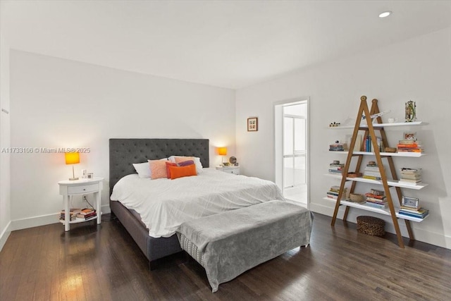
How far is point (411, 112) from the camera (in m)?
2.883
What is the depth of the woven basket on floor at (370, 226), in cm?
318.8
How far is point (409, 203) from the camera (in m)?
2.895
